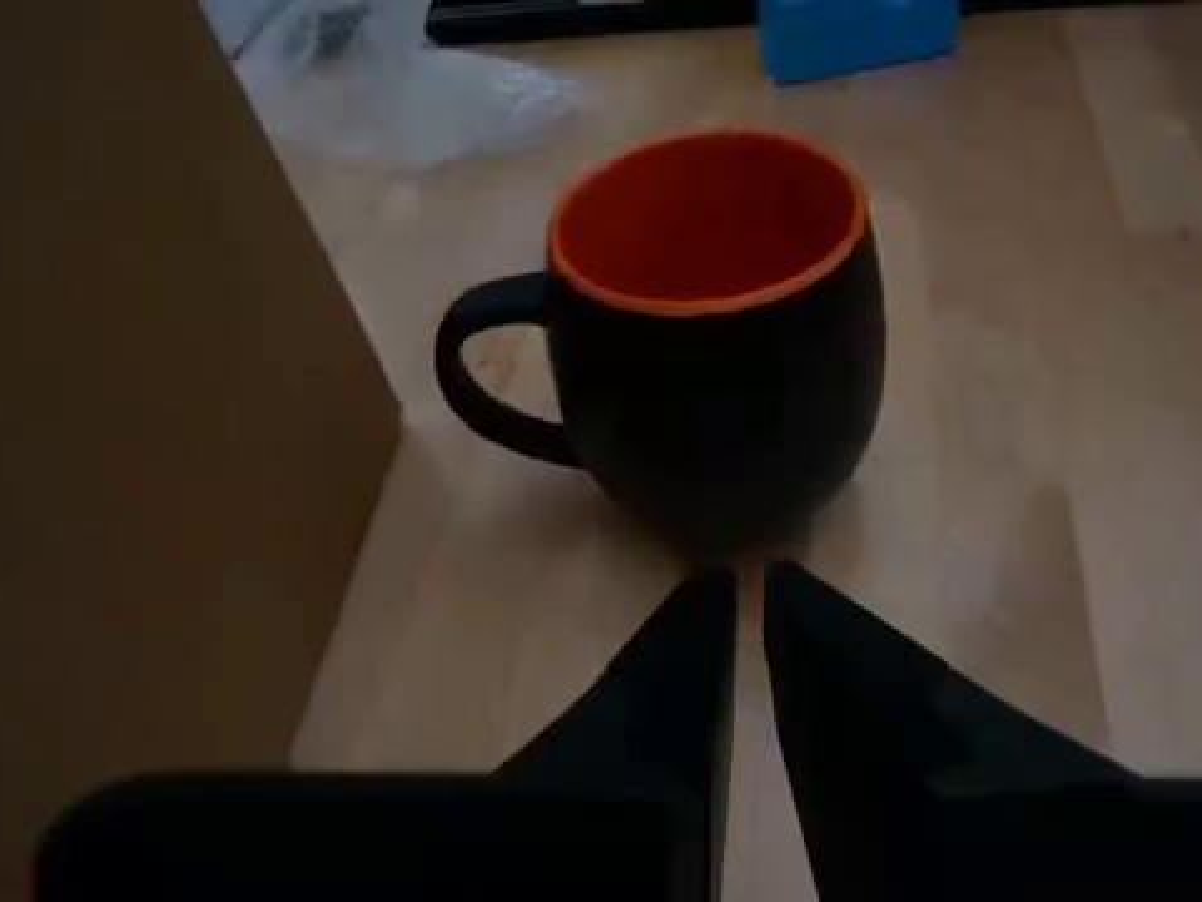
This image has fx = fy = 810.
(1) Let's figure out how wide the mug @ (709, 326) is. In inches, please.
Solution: 4.1
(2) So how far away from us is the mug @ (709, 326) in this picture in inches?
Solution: 7.6
